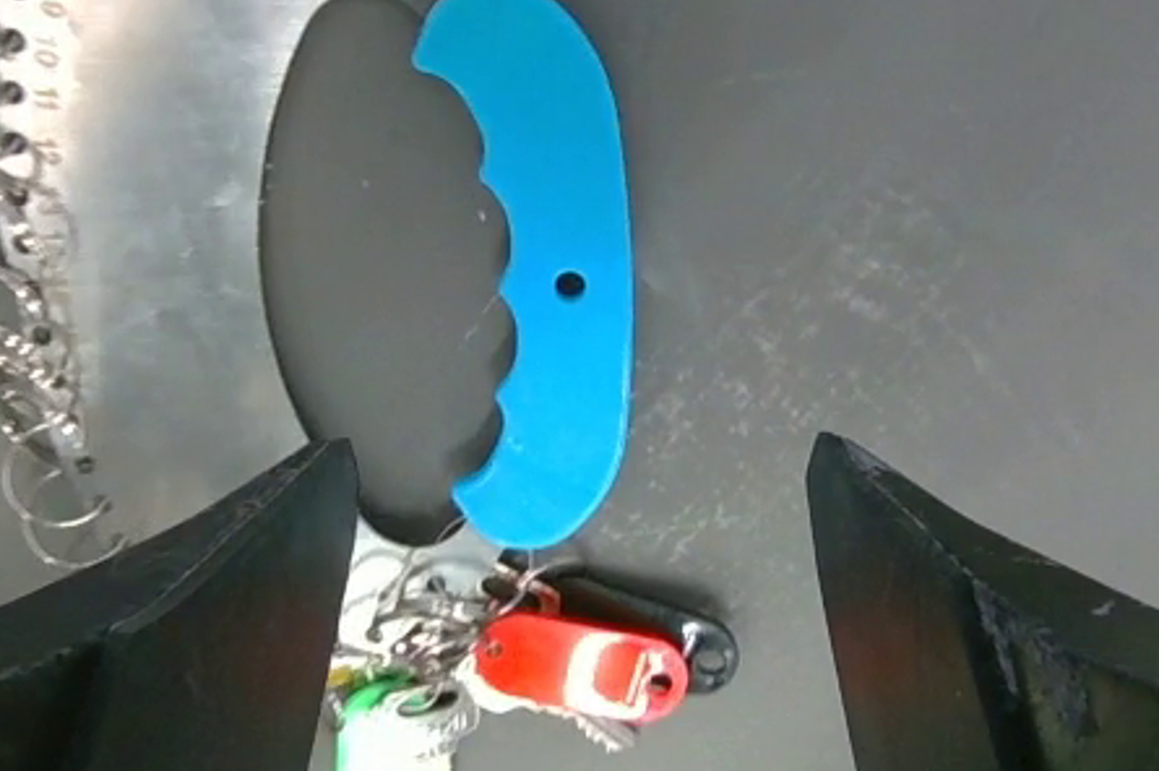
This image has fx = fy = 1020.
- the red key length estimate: 2 inches
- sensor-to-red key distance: 9 inches
